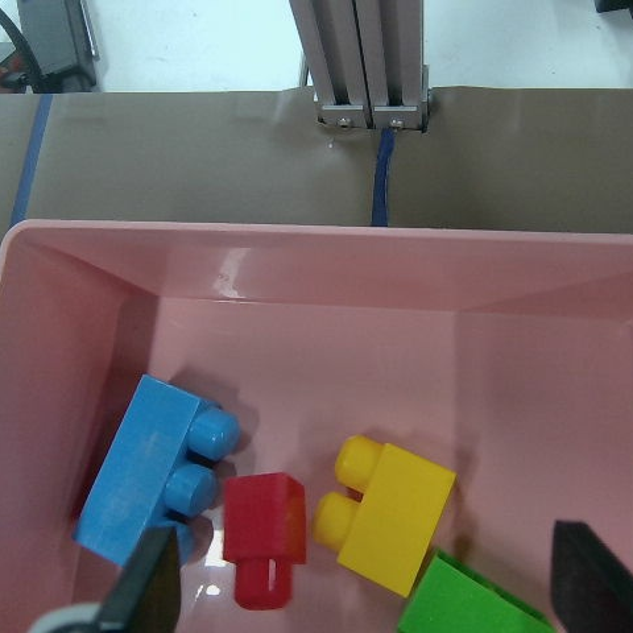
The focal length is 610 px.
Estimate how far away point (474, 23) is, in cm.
46.1
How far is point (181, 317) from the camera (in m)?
0.374
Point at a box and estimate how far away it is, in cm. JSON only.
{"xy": [558, 368], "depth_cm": 33.1}
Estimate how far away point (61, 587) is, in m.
0.338
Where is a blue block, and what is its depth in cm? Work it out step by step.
Position in the image: (148, 480)
Opposite edges: (121, 565), (195, 396)
Apparent span = √((195 − 121)² + (565 − 396)²) = 184 px
Physical span ≈ 9.5 cm
Depth = focal length × physical span ÷ apparent span = 610 × 9.5 ÷ 184 = 31.5 cm
